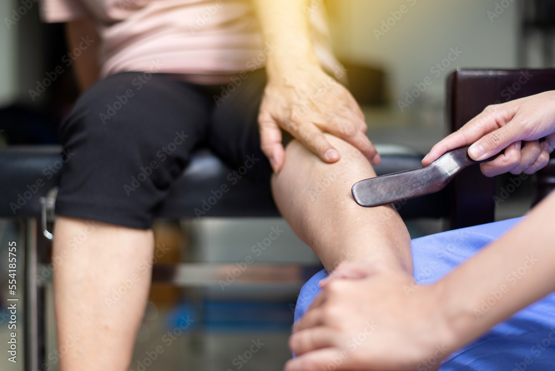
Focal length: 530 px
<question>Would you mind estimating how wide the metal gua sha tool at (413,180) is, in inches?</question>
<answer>Roughly 1.1 in</answer>
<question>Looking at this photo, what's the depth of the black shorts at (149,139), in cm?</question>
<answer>Roughly 65.9 cm</answer>
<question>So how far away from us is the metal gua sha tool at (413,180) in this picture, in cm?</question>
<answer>Roughly 54.7 cm</answer>
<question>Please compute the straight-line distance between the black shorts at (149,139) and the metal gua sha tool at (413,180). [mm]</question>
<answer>Roughly 326 mm</answer>
